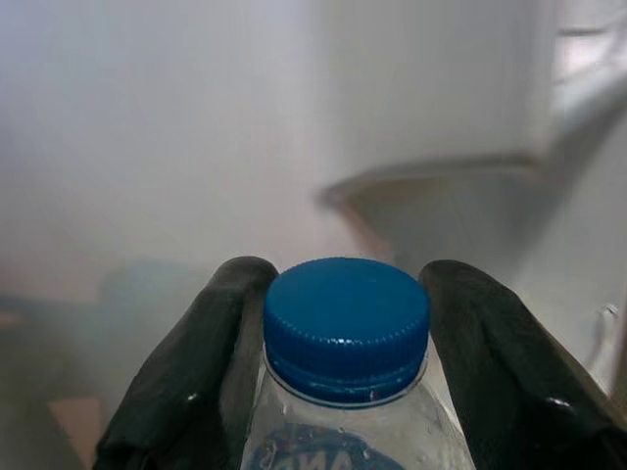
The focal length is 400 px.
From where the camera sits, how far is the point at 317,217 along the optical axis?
0.538 ft

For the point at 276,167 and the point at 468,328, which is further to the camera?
the point at 276,167

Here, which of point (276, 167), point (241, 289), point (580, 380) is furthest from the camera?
point (276, 167)

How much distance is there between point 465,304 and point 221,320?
45 mm

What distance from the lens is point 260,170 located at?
149 millimetres

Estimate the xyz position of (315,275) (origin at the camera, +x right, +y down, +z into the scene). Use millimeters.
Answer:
(0, 9, 83)

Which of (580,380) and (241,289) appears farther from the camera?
(241,289)

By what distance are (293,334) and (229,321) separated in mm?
12

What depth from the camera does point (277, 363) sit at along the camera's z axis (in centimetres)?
7.1

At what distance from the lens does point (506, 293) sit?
0.08 metres

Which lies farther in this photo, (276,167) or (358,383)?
(276,167)

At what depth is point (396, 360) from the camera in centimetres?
6.7

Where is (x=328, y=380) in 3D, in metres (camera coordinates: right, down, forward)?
(0.002, 0.024, 0.066)

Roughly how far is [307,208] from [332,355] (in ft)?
0.33

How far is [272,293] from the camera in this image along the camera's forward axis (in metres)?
0.08

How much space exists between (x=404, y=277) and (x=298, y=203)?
8.3cm

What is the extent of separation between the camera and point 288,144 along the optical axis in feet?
0.49

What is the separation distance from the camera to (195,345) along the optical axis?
64 millimetres

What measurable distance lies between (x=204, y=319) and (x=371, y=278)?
0.03 meters

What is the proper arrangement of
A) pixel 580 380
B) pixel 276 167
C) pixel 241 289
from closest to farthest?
1. pixel 580 380
2. pixel 241 289
3. pixel 276 167

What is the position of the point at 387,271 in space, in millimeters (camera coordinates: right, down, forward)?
(15, 8, 84)

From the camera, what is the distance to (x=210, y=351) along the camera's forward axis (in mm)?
63
